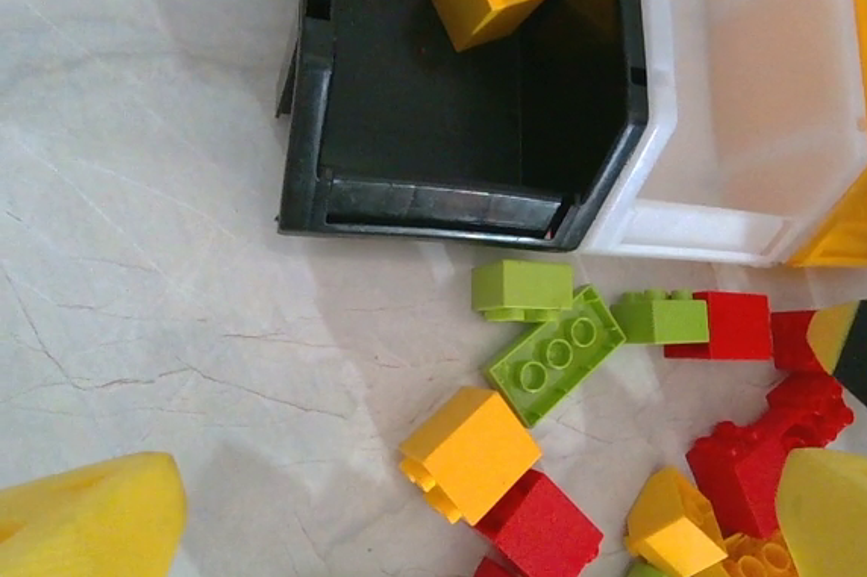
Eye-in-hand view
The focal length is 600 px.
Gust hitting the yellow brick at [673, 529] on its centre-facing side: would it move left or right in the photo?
right
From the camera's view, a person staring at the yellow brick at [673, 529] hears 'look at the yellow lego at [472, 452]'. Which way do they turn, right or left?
left
